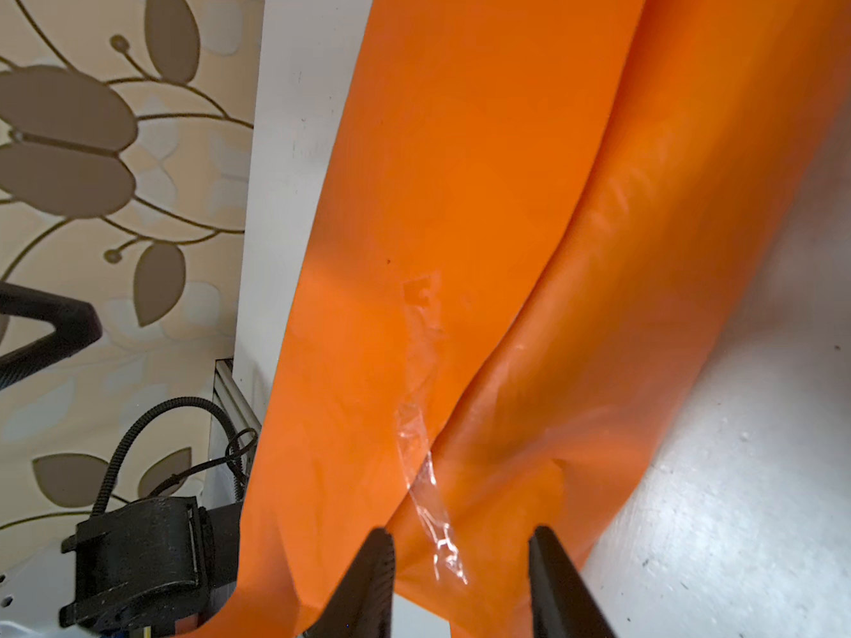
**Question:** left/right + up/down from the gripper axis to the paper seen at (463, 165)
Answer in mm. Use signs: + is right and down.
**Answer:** (3, -67)

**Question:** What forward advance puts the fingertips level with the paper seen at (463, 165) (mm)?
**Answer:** 58

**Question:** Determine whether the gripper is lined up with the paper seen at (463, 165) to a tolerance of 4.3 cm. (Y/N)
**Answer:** N

